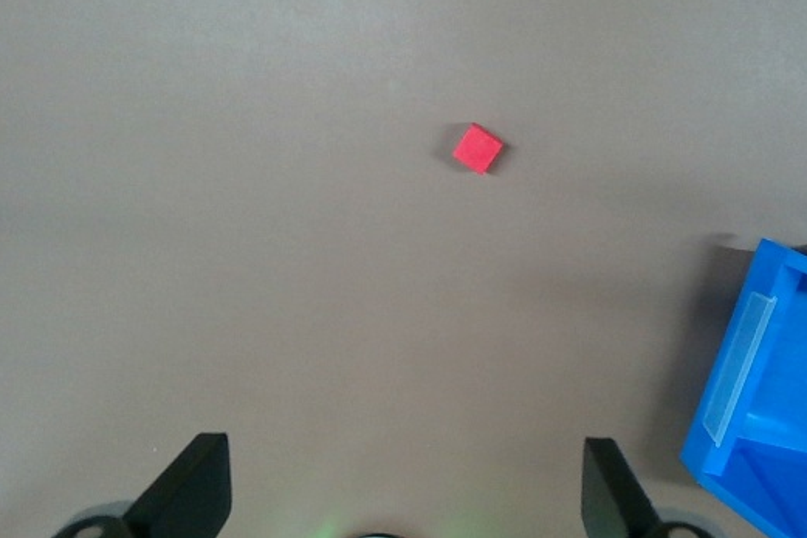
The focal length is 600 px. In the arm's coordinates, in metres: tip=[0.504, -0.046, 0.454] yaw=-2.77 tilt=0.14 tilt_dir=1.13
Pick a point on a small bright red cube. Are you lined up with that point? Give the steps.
Small bright red cube: pixel (479, 148)
Spot straight below the gripper: (481, 225)
Gap right in the image ≈ 0.000 m
Gap up in the image ≈ 0.079 m
Image right, in the arm's axes = (cos(yaw), sin(yaw)) = (cos(-2.77), sin(-2.77)) = (-0.932, -0.363)
Image up, in the arm's axes = (-sin(yaw), cos(yaw)) = (0.363, -0.932)
Move = gap right · image right + gap up · image up = 0.000 · (-0.932, -0.363) + 0.079 · (0.363, -0.932) = (0.029, -0.074) m
Target = tip + move = (0.504, -0.046) + (0.029, -0.074) = (0.533, -0.120) m
Length of the move = √(0.029² + (-0.074)²) = 0.079 m
Lined up (within 0.02 m)? 0.079 ≥ 0.02, so no
